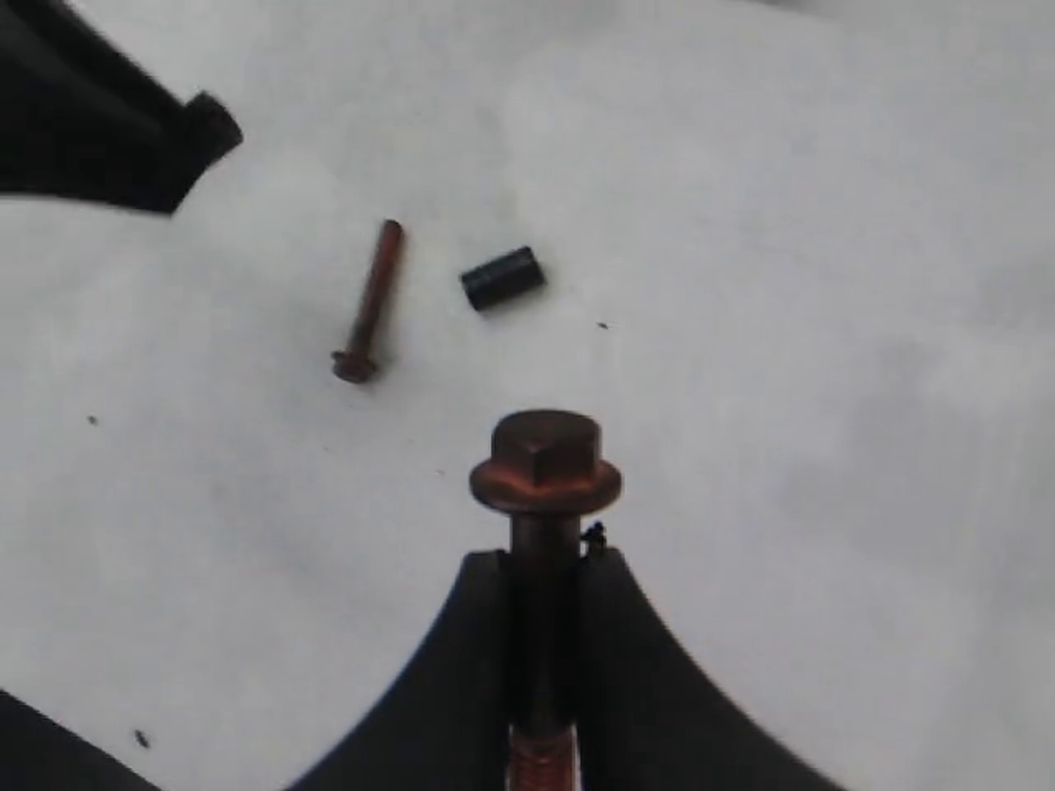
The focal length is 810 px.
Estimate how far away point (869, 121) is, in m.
0.360
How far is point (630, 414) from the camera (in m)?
0.342
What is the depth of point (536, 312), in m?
0.357
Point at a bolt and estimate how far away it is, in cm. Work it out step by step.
Pixel: (353, 366)
Opposite edges: (350, 382), (381, 228)
Span in pixels = √((381 - 350)² + (382 - 228)²) = 157 px
True span ≈ 7.3 cm
Depth = focal length · true span / span in pixels = 810 · 7.3 / 157 = 37.7 cm
